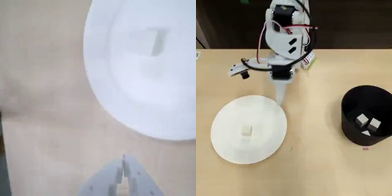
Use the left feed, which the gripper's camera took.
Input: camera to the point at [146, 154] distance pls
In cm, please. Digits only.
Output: 19.0
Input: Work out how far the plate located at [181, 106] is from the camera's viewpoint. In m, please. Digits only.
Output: 0.158
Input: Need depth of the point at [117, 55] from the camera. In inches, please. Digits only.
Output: 7.2
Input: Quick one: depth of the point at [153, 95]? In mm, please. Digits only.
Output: 170
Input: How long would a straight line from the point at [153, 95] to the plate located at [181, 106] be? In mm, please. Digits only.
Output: 29
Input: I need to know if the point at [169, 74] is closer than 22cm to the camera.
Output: Yep
